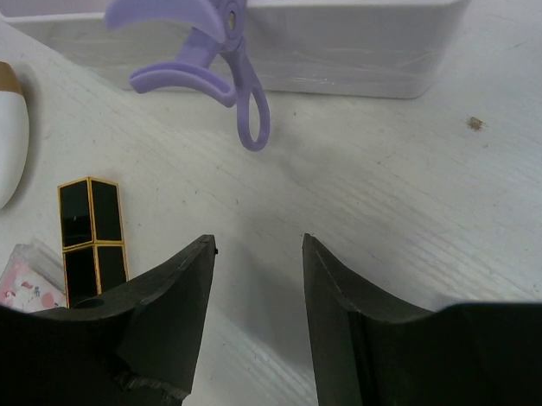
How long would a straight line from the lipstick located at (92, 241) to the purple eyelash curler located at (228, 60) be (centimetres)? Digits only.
12.1
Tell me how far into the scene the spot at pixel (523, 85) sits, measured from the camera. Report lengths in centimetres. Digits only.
14.8
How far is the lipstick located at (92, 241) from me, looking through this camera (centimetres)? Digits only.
17.8
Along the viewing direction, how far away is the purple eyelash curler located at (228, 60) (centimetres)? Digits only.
12.1
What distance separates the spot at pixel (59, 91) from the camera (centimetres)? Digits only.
22.8
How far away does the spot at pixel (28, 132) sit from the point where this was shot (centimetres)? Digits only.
22.2
